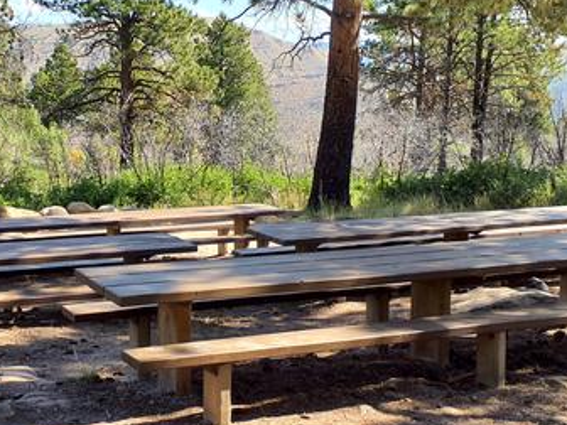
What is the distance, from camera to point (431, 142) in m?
22.3

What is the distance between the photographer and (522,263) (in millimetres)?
5463

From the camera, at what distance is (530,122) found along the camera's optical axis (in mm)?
23852

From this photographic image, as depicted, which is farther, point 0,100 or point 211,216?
point 0,100

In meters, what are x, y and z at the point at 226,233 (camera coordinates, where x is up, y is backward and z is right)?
(-0.22, -10.35, -0.60)

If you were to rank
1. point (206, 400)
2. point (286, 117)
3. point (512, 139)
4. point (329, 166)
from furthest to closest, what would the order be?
point (286, 117) > point (512, 139) > point (329, 166) > point (206, 400)

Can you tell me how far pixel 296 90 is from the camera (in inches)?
2813

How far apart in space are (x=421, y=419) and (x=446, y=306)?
1058 mm

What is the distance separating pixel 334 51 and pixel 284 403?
8115 millimetres

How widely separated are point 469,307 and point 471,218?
1878mm

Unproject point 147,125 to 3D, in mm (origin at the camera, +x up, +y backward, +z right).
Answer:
(2201, -24653, -3442)

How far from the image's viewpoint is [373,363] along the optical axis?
5620 millimetres

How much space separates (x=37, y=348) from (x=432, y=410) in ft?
8.82

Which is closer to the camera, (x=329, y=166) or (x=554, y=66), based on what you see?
(x=329, y=166)

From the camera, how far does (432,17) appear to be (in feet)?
40.1

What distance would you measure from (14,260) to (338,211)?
6.93 metres

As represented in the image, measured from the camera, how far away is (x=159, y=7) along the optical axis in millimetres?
23182

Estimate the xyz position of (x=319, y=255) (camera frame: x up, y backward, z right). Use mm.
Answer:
(-247, -5635, 204)

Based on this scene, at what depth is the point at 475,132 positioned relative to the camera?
22.0 m

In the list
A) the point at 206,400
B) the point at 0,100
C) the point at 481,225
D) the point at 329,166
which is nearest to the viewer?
the point at 206,400

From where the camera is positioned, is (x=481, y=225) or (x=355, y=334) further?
(x=481, y=225)

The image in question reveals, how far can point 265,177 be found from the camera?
17526 mm

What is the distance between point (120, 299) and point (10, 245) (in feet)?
9.99
